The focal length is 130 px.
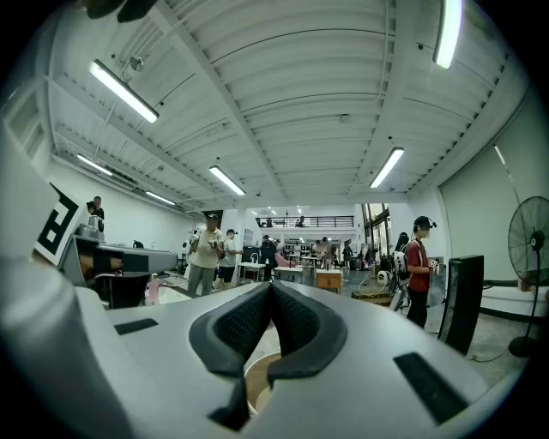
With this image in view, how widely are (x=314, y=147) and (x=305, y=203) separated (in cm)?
195.1

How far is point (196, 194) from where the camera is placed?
3.92m

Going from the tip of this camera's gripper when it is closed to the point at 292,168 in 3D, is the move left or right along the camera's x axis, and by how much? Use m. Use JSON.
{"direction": "right", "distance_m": 0.406}

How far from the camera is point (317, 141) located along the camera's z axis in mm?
1793

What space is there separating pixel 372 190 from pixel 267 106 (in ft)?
10.79

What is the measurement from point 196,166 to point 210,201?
2.15 meters

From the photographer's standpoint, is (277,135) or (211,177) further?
(211,177)

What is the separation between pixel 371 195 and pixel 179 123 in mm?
4524

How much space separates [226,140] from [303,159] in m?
1.36

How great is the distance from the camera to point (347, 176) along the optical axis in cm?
257.4

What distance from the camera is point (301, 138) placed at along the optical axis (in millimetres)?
1768

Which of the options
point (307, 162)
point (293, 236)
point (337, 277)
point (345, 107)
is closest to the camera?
point (345, 107)

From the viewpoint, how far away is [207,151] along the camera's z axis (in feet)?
6.78

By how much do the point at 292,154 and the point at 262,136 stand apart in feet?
2.06

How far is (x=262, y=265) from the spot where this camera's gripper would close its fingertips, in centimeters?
372.5

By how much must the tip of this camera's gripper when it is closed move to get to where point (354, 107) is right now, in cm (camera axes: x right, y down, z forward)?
(99.6, -137.8, 103.0)

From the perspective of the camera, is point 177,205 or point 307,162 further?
point 177,205

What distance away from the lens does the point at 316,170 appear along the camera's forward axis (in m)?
2.51

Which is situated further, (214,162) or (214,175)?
(214,175)

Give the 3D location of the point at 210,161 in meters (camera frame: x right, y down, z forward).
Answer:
(-1.272, -1.113, 2.361)

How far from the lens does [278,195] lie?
12.218 ft

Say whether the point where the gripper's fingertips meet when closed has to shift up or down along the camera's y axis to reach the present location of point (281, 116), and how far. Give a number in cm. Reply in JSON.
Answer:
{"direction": "up", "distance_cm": 135.2}

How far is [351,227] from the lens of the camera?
14.923 feet

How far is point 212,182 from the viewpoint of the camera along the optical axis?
316.0 centimetres

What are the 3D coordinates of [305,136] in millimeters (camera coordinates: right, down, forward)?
(485, -1192, 1725)

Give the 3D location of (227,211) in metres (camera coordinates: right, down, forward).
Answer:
(-1.638, -0.183, 4.496)

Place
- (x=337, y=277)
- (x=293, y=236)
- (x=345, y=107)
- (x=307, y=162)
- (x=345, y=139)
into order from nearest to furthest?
(x=345, y=107) → (x=345, y=139) → (x=307, y=162) → (x=337, y=277) → (x=293, y=236)
